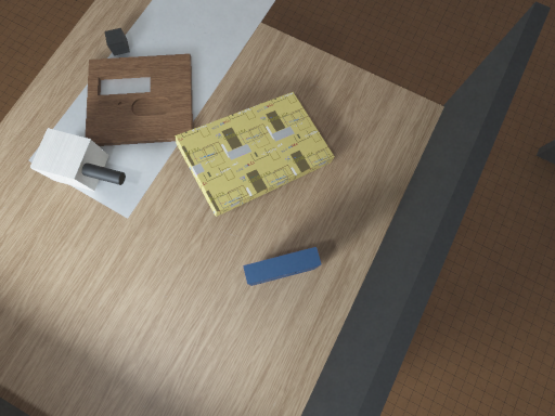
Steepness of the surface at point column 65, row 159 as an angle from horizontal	0 degrees
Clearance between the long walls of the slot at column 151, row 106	3.8 centimeters
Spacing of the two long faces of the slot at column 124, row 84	4.0 centimeters
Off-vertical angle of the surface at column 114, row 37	89 degrees
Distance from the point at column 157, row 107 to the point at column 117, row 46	14.7 centimeters
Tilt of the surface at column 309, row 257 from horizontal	0 degrees
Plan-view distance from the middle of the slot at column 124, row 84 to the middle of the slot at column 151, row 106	7.3 centimeters
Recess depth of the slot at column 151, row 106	0.5 centimeters
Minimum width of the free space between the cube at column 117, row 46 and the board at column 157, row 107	1.3 centimeters
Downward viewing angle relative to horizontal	76 degrees
